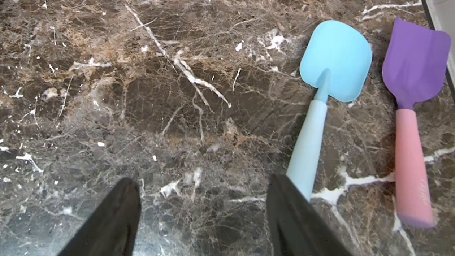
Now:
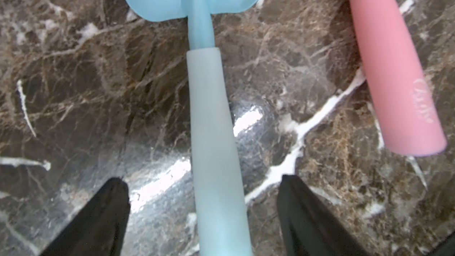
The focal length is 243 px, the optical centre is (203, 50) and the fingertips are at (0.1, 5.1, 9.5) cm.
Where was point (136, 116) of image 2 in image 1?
[274, 113]
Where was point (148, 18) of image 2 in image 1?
[302, 78]
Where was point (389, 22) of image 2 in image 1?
[414, 149]
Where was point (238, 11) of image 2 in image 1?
[340, 100]
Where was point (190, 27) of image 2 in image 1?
[318, 92]
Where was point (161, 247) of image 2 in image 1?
[252, 183]
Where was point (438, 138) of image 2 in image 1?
[429, 216]
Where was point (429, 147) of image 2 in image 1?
[422, 219]
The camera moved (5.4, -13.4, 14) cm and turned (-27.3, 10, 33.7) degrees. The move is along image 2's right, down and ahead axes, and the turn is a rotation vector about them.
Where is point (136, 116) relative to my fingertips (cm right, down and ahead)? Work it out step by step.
Same point in image 1: (274, 113)
Lens distortion: small
With the camera's turn undone = (274, 113) rotated by (27.3, -10, -33.7) degrees = (221, -37)
Shift in y = -37 - 116 = -153 px
Pixels from centre = -37 - 50 = -87 px
Depth = (focal length · move down - pixels from centre · move ahead) / shift = (243 · (-13.4) - (-87) · 14) / (-153) = (-3256.2 - (-1218)) / (-153) = -2038.2 / (-153) = 13.3 cm
Right of the camera ≈ -3.7 cm
Down from the camera ≈ 3.4 cm
From the fingertips = (right, down, depth) - fingertips = (-3.7, 3.4, 13.3) - (0.1, 5.1, 9.5) = (-3.8, -1.7, 3.8) cm
Between the fingers? no
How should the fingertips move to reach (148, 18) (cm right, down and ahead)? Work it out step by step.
Same point in image 1: (302, 78)
Lens distortion: small
With the camera's turn undone = (302, 78) rotated by (27.3, -10, -33.7) degrees = (229, -87)
Shift in y = -87 - 18 = -105 px
Pixels from centre = -87 - 50 = -137 px
Depth = (focal length · move down - pixels from centre · move ahead) / shift = (243 · (-13.4) - (-137) · 14) / (-105) = (-3256.2 - (-1918)) / (-105) = -1338.2 / (-105) = 12.7 cm
Right of the camera = (x - centre x) · depth / focal length = (148 - 203) · 12.7 / 243 = -2.9 cm
Down from the camera = (y - centre y) · depth / focal length = (18 - 50) · 12.7 / 243 = -1.7 cm
From the fingertips = (right, down, depth) - fingertips = (-2.9, -1.7, 12.7) - (0.1, 5.1, 9.5) = (-3.0, -6.8, 3.2) cm
Between the fingers? no
